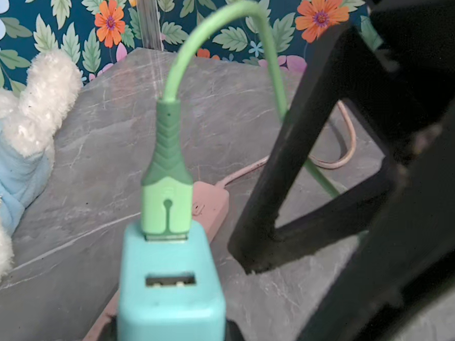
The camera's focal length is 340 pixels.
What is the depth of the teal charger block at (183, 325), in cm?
7.2
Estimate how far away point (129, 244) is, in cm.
9.0
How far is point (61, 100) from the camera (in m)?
0.44
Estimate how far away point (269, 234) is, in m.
0.12
